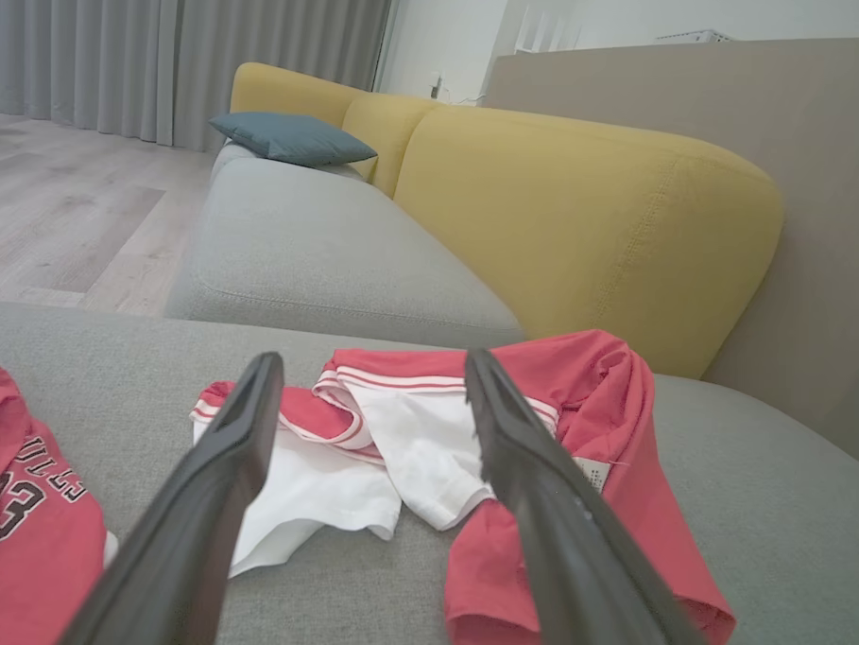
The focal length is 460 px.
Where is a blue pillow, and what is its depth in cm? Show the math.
Location: (290, 138)
Edges: (210, 121), (376, 155)
Apparent span = √((376 − 210)² + (155 − 121)²) = 169 px
Actual span ≈ 65.1 cm
Depth = focal length × actual span ÷ apparent span = 460 × 65.1 ÷ 169 = 177.2 cm
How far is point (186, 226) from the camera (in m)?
1.832
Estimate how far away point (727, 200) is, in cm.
64.9
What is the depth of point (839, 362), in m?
0.645
